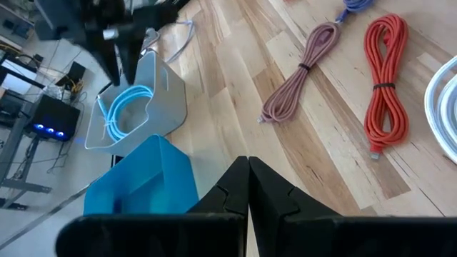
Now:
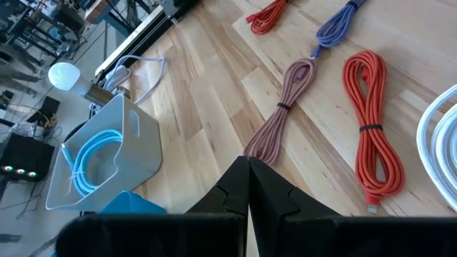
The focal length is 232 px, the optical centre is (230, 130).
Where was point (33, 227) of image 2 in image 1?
[61, 181]
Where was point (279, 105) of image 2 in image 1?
[300, 65]
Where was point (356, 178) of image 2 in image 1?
[364, 129]
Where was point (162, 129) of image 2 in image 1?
[187, 87]
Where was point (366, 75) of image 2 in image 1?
[387, 38]
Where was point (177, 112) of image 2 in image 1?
[202, 72]
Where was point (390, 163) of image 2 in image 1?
[396, 116]
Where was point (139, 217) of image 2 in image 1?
on the gripper
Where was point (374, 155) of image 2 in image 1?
[383, 109]
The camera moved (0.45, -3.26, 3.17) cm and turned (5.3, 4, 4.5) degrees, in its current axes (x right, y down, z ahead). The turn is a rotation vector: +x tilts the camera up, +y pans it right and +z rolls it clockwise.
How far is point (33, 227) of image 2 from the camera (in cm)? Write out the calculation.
Same point in image 1: (61, 181)
Lens distortion: small
Corrected for the turn = (61, 181) rotated by (-5.3, -4, -4.5) degrees = (35, 223)
Parallax in y = 223 − 227 = -4 px, too small to triangulate
Depth by eye ≈ 248.8 cm
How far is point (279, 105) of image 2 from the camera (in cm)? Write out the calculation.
Same point in image 1: (300, 65)
Lens distortion: small
Corrected for the turn = (300, 65) rotated by (-5.3, -4, -4.5) degrees = (277, 84)
Parallax in y = 84 − 105 = -21 px
Pixels from centre = 84 − 130 = -46 px
Depth = (focal length × move down − pixels from centre × move ahead) ÷ parallax = (232 × (-3.26) − (-46) × 3.17) ÷ (-21) = (-756.32 − (-145.82)) ÷ (-21) = -610.5 ÷ (-21) = 29.1 cm
